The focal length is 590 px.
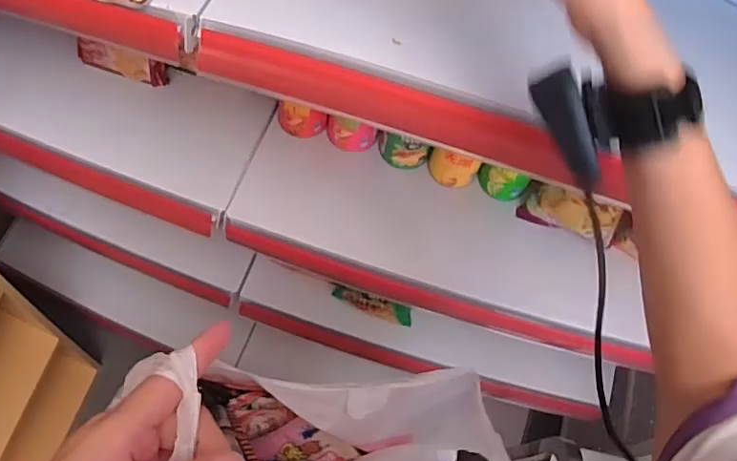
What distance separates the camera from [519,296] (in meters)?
0.737

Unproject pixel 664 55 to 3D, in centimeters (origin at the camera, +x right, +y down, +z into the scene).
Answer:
(15.4, -7.9, 26.1)

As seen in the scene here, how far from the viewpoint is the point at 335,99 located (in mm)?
416

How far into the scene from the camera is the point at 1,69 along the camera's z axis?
2.365ft

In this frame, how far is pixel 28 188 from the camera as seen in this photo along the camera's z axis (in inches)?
37.29

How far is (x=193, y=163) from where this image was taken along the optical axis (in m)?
0.730

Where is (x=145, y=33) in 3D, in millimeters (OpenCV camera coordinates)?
(-173, -153, 417)

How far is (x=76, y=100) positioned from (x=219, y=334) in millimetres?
614

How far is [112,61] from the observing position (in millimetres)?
739

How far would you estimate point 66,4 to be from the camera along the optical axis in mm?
410

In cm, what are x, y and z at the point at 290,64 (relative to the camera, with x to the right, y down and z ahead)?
(-5.6, -12.0, 41.2)

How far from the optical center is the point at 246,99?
2.523ft

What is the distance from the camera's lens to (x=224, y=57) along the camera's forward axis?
0.411m
